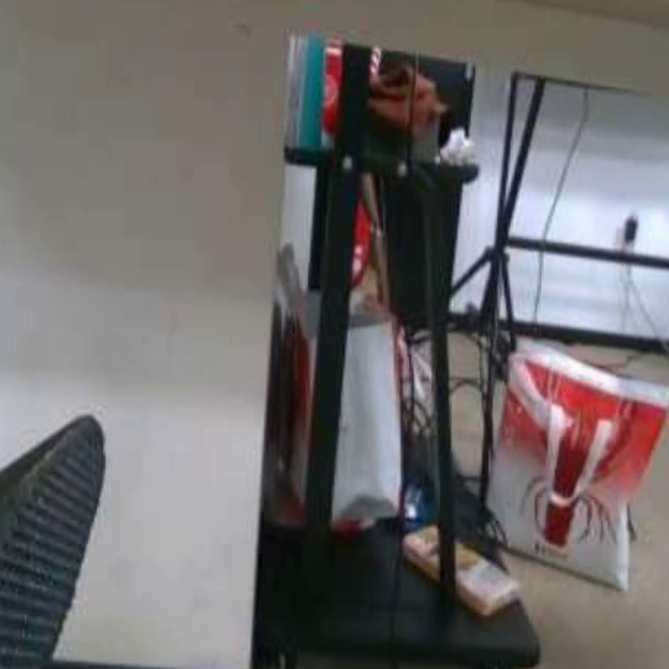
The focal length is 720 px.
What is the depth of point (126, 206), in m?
0.796
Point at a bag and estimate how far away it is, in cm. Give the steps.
Location: (581, 427)
Edges: (496, 449), (641, 482)
Apparent size = √((641 − 496)² + (482 − 449)²) = 149 px
Physical size ≈ 26.7 cm
Distance = focal length × physical size ÷ apparent size = 720 × 26.7 ÷ 149 = 129.0 cm
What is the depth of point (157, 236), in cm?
80.6
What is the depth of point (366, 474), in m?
1.115
